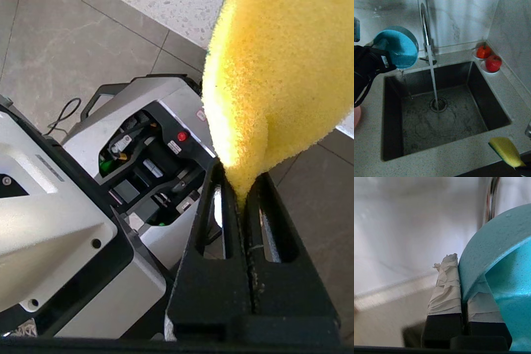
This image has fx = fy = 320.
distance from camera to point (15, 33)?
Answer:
The estimated depth of point (15, 33) from the camera is 52.6 in.
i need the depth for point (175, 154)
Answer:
The depth of point (175, 154) is 37.8 in.
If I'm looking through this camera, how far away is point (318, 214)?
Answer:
Seen from the camera, point (318, 214) lies at a depth of 42.7 in.
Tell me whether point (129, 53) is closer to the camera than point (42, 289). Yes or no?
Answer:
No
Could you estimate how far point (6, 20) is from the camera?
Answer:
The distance between the lens and point (6, 20) is 52.7 in.
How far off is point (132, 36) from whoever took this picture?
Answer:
Relative to the camera, point (132, 36) sits at a depth of 45.8 in.
